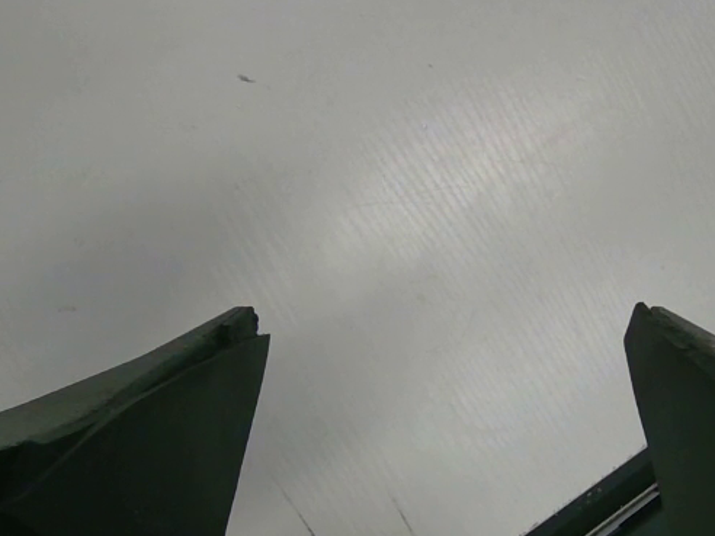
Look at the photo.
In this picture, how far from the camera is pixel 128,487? 3.7in.
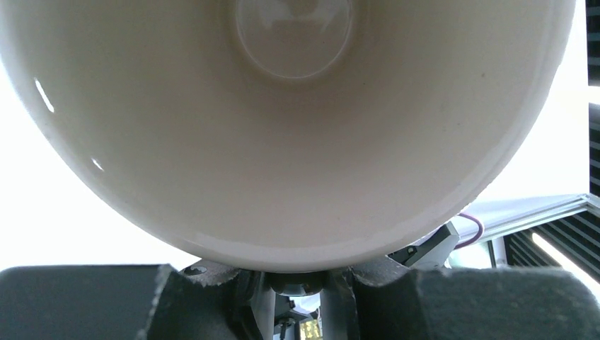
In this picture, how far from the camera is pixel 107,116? 3.2in.
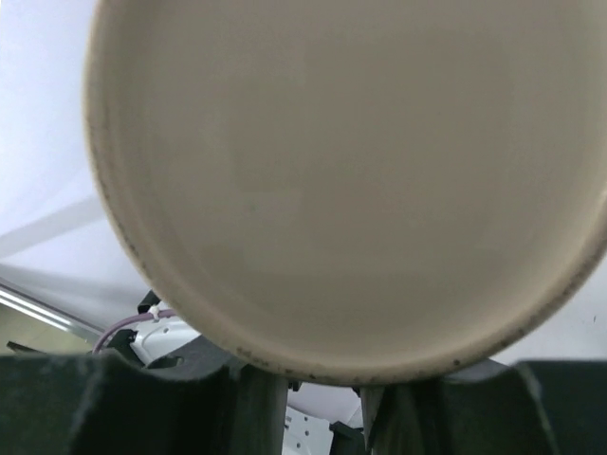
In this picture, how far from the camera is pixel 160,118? 3.0in.
